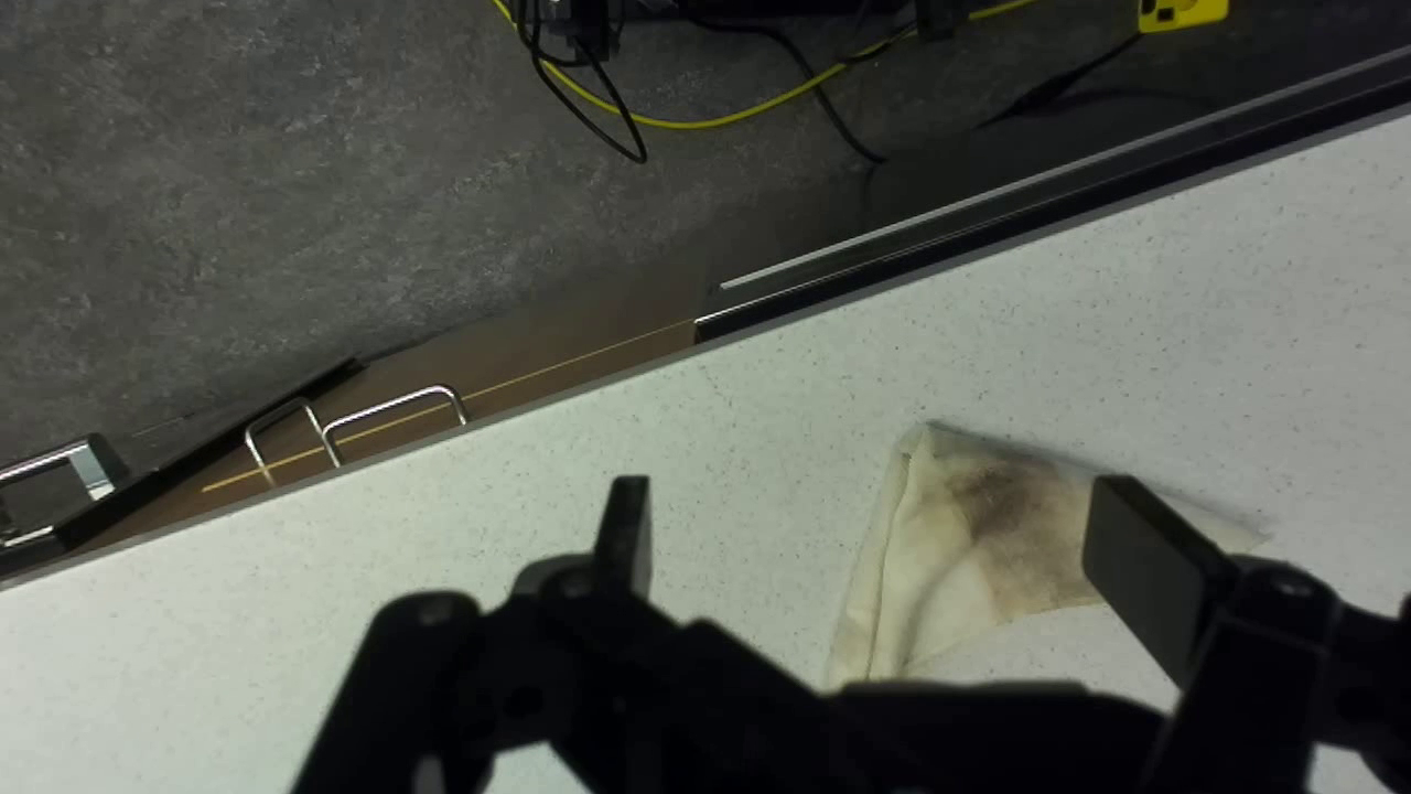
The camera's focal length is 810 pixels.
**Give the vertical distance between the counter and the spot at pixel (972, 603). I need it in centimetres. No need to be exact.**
2 cm

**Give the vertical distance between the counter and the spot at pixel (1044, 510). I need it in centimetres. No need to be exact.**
3 cm

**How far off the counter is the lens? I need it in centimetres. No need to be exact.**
44 cm

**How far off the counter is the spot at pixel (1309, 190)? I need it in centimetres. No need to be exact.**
0 cm

